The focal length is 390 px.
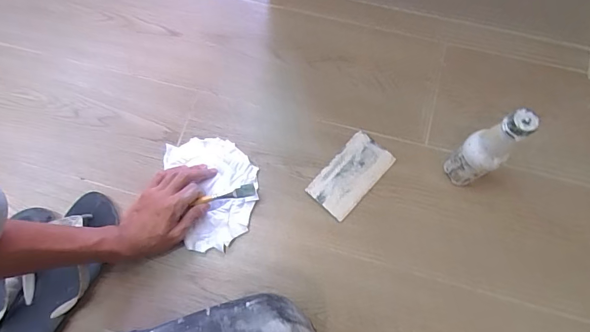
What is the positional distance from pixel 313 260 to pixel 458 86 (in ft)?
1.21

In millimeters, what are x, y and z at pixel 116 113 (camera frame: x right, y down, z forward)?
(-292, -85, 633)

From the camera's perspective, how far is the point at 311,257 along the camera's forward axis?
1.901 feet

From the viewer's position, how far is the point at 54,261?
0.48 m

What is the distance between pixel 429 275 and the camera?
568mm

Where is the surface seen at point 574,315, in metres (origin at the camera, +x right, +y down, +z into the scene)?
(0.385, 0.207, 0.532)

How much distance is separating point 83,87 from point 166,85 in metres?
0.14

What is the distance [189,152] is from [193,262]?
6.70 inches

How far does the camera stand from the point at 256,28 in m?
0.67

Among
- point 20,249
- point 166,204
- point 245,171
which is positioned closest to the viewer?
point 20,249

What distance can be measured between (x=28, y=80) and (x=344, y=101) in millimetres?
522

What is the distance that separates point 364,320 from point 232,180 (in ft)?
0.94

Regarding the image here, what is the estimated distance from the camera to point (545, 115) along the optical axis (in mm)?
610

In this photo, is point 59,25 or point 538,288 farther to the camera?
point 59,25

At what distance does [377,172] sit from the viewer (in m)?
0.60

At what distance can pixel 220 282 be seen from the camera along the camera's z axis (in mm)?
572

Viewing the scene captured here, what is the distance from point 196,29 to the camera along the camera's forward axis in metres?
0.66

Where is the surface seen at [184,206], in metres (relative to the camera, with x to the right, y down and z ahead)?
(-0.159, 0.059, 0.556)

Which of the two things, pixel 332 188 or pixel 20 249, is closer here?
pixel 20 249

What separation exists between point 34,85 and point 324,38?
0.49 meters

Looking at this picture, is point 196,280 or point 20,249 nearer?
point 20,249

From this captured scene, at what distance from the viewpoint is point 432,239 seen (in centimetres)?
58.2

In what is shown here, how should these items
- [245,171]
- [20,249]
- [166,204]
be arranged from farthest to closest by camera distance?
[245,171], [166,204], [20,249]
